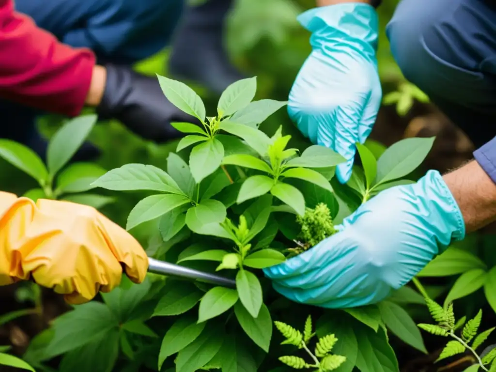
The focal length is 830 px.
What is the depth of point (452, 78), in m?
0.961
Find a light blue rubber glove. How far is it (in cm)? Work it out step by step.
Location: (374, 248)
Edge pixels: (287, 297), (456, 202)
Apparent size = √((456 - 287)² + (297 - 202)²) = 194 px
Real size ≈ 18.8 cm
Depth = focal length × real size / apparent size = 830 × 18.8 / 194 = 80.4 cm
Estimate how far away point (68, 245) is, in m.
0.749
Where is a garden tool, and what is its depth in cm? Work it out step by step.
Location: (188, 273)
Edge pixels: (148, 264), (235, 284)
Apparent size = √((235 - 148)² + (284 - 264)²) = 89 px
Real size ≈ 8.4 cm
Depth = focal length × real size / apparent size = 830 × 8.4 / 89 = 78.3 cm
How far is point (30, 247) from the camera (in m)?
0.754
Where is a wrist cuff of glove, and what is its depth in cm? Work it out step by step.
Location: (343, 23)
Edge pixels: (297, 17), (378, 28)
Apparent size = √((378 - 297)² + (28 - 17)²) = 82 px
Real size ≈ 9.5 cm
Depth = focal length × real size / apparent size = 830 × 9.5 / 82 = 96.2 cm
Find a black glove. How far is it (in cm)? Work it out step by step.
Location: (140, 105)
Edge pixels: (106, 81), (183, 135)
Apparent size = √((183 - 106)² + (135 - 81)²) = 94 px
Real size ≈ 12.6 cm
Depth = focal length × real size / apparent size = 830 × 12.6 / 94 = 111.3 cm
